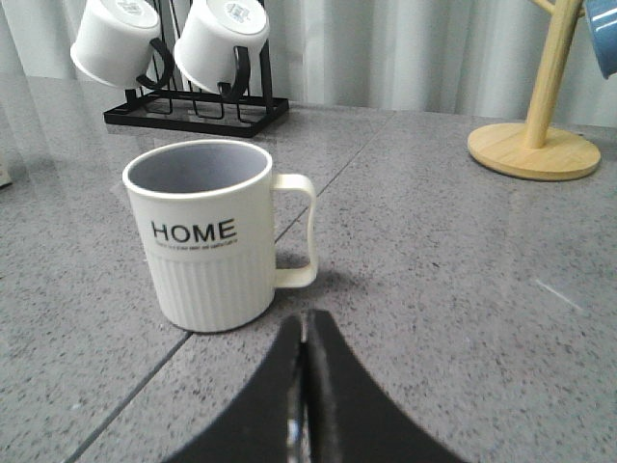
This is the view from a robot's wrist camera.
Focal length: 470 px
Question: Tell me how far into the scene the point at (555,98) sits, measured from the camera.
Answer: 46.0 centimetres

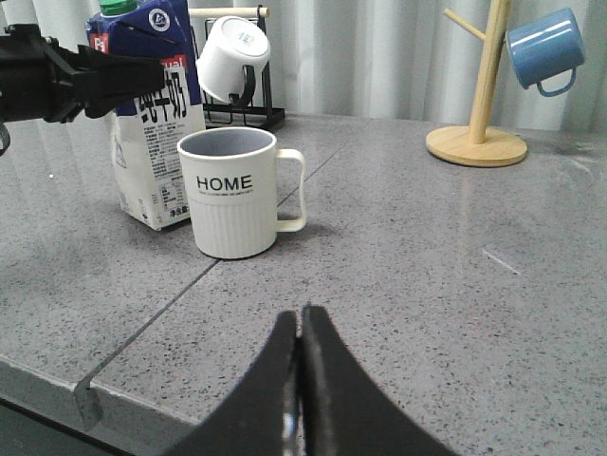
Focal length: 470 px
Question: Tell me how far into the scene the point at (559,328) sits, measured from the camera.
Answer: 31.9 centimetres

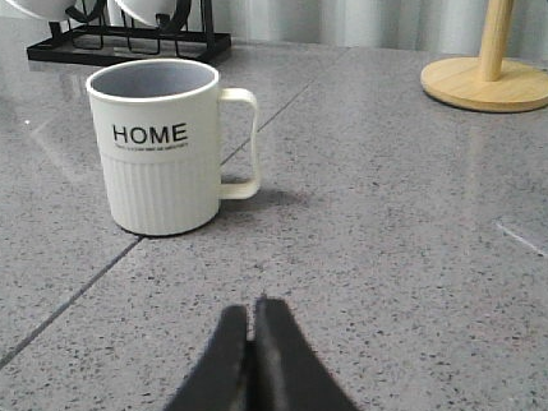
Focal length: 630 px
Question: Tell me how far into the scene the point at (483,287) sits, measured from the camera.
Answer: 35.8 centimetres

